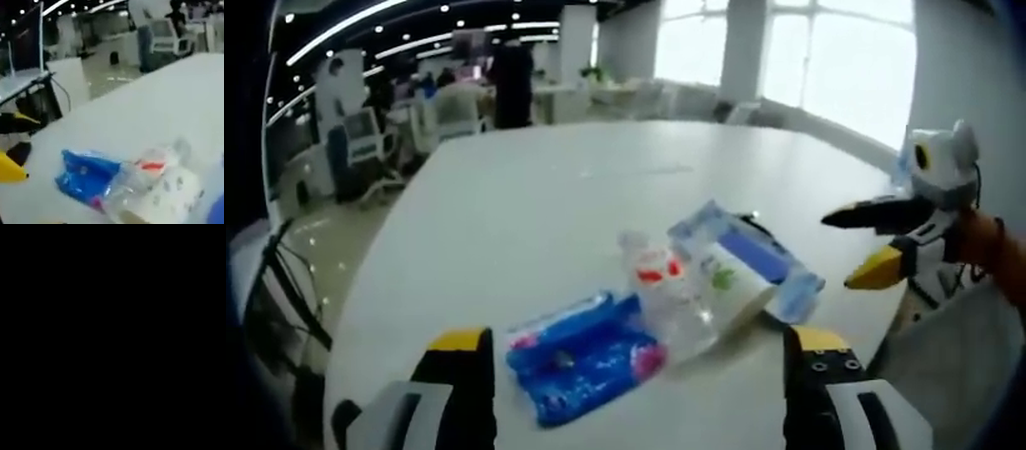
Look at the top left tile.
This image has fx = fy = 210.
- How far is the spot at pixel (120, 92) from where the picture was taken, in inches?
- 29.4 in
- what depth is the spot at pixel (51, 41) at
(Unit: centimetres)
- 488.5 cm
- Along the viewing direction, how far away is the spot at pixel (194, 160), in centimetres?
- 32.1 cm
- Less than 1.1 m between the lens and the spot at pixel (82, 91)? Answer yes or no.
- no
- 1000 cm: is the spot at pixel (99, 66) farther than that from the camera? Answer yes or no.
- no
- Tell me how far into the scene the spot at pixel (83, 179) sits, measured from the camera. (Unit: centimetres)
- 33.8 cm
